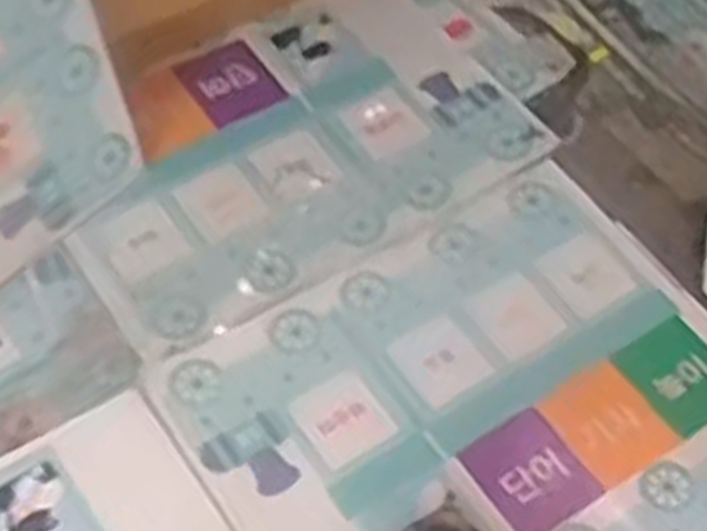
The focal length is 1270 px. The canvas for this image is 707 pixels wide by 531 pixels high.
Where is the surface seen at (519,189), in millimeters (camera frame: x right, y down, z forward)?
(140, -64, 1066)

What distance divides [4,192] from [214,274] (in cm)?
16.6

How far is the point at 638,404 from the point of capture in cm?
94.6

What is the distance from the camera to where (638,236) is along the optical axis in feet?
3.411

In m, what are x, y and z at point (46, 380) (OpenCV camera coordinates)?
(-0.225, 0.085, 0.958)

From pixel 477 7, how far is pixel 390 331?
37.9cm

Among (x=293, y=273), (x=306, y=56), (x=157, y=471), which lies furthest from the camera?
(x=306, y=56)

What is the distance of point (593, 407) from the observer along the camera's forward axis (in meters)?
0.944

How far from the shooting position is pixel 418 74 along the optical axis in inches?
45.12

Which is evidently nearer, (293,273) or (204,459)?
(204,459)

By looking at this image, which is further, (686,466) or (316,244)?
(316,244)

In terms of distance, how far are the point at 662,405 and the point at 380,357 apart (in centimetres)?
21.7

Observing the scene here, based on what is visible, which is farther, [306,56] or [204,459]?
[306,56]

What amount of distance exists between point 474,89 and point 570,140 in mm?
97

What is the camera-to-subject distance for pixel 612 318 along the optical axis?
0.987m

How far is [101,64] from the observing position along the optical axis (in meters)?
0.990

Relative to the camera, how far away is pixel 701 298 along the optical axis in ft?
3.262

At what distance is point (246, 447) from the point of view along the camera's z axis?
3.015 feet

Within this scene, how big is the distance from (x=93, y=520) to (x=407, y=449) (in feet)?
0.735

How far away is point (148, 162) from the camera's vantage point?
1.078 meters

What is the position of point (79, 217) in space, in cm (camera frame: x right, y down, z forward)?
(-21.3, -3.7, 101.9)

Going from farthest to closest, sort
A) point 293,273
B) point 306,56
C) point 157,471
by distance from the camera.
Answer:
point 306,56, point 293,273, point 157,471

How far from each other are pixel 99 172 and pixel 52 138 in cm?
5.5
